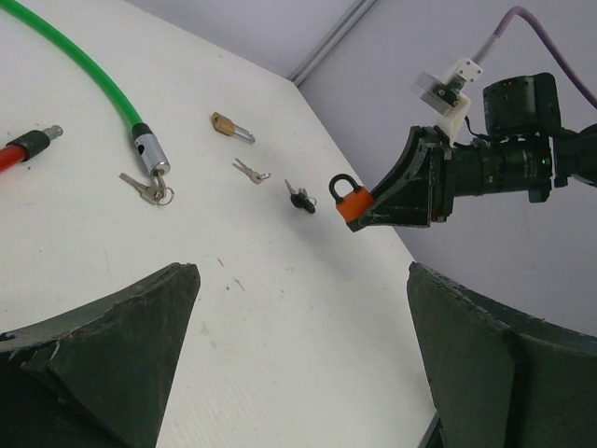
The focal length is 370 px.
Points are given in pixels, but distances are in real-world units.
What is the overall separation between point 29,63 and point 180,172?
0.162 m

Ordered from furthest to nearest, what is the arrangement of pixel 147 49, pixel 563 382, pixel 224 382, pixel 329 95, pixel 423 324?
1. pixel 329 95
2. pixel 147 49
3. pixel 224 382
4. pixel 423 324
5. pixel 563 382

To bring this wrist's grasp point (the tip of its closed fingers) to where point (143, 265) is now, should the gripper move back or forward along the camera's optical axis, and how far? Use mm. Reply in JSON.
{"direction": "forward", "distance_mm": 140}

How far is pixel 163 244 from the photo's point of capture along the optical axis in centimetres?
31.7

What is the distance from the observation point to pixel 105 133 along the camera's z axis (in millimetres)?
346

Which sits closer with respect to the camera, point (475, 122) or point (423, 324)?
point (423, 324)

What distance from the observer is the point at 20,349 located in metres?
0.061

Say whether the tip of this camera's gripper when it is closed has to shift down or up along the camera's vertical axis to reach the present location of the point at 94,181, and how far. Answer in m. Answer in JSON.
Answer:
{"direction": "up", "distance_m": 0.057}

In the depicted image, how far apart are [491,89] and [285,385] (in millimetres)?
374

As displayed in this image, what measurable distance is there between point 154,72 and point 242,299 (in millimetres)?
325

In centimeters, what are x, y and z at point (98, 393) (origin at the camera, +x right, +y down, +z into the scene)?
(-4.5, 3.7, 8.1)

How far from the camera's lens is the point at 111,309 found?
0.094 metres

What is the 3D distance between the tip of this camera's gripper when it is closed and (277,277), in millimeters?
255

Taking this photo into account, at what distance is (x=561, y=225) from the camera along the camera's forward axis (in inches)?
25.27

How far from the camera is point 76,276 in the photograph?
248 mm

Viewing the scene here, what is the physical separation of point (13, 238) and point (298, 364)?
0.810ft

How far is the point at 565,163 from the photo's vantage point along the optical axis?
1.190ft

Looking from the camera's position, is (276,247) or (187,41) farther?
(187,41)

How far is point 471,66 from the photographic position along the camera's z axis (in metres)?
0.325

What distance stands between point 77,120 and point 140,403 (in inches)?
12.36

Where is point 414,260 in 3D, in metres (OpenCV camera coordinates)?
(0.234, 0.067, 0.738)

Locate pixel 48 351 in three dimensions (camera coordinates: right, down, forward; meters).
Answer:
(-0.045, 0.022, 0.066)

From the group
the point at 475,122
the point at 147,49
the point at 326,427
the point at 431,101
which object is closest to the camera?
the point at 326,427

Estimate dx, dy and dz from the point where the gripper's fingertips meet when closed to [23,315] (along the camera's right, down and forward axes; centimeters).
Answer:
(-16.2, 3.3, 6.3)

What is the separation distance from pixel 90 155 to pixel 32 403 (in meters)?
0.304

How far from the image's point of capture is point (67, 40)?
14.59 inches

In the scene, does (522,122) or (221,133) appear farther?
(221,133)
